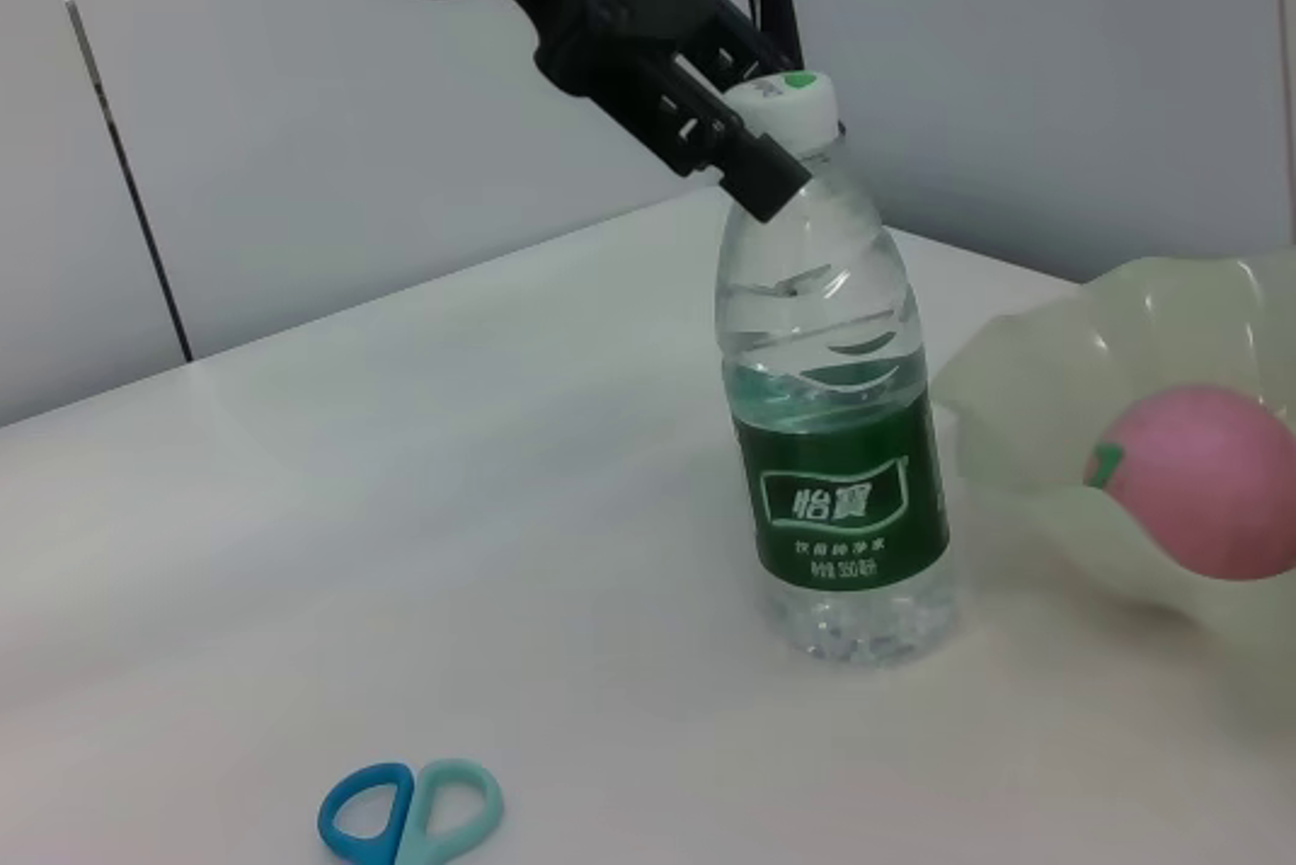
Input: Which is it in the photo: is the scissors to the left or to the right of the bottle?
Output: left
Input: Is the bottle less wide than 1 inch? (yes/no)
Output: no
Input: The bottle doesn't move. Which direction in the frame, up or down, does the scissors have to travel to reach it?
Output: up
